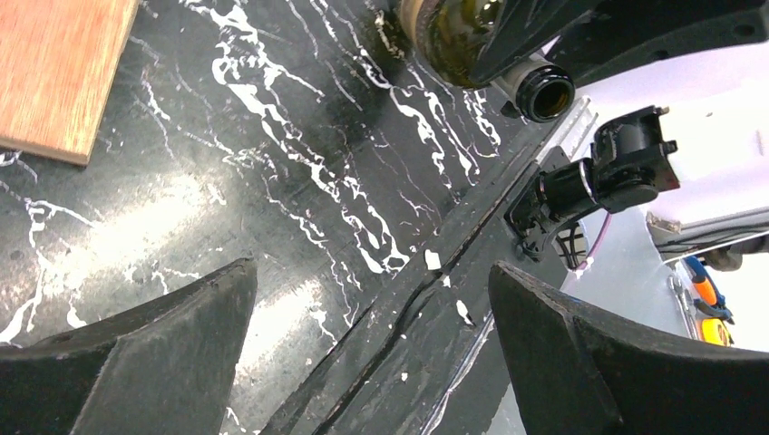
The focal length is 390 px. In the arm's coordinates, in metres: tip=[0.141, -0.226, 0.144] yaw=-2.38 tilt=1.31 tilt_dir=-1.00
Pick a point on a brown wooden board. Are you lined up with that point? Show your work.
Brown wooden board: pixel (63, 35)
Spot straight below the gripper: (249, 310)
Gap right in the picture ≈ -0.129 m
Gap up in the picture ≈ 0.138 m
Picture right, in the arm's axes = (cos(yaw), sin(yaw)) = (cos(-2.38), sin(-2.38)) = (-0.724, -0.690)
Picture up, in the arm's axes = (-sin(yaw), cos(yaw)) = (0.690, -0.724)
Move = gap right × picture right + gap up × picture up = -0.129 × (-0.724, -0.690) + 0.138 × (0.690, -0.724) = (0.189, -0.011) m
Target = tip + move = (0.141, -0.226) + (0.189, -0.011) = (0.330, -0.237) m
Distance to move = √(0.189² + (-0.011)²) = 0.189 m
Lined up (within 0.02 m)? 0.189 ≥ 0.02, so no
